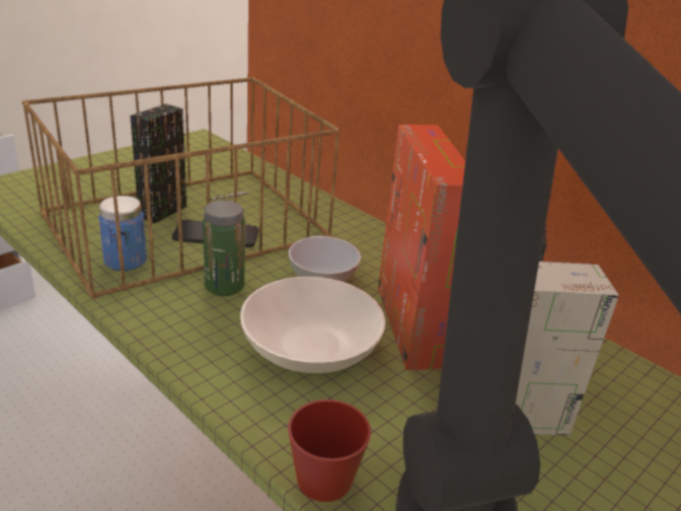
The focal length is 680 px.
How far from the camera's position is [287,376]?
34.60 inches

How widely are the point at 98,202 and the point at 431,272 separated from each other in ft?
2.308

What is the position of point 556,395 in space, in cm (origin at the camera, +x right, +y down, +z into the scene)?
(25.4, 16.5, 79.2)

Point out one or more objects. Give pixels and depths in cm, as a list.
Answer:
- jar [224, 247]: 97.3 cm
- box [157, 141]: 113.5 cm
- cup [327, 440]: 75.4 cm

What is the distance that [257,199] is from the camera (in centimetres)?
131.3

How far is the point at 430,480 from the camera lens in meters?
0.630

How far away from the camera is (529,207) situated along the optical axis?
527 millimetres

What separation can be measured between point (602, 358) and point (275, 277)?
1.659ft

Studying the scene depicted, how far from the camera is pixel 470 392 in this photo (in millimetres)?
596

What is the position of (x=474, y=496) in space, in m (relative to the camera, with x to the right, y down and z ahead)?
(0.123, 0.221, 0.620)

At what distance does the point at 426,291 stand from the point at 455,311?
26.0cm

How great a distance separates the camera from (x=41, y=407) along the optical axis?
6.524 feet

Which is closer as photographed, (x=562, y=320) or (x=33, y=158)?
(x=562, y=320)

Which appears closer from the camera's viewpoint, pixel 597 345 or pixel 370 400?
pixel 597 345

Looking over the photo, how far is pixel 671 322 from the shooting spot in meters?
1.071

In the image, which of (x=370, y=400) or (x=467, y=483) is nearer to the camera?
(x=467, y=483)

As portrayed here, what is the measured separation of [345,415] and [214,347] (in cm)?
25.7

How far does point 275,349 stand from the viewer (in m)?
0.916
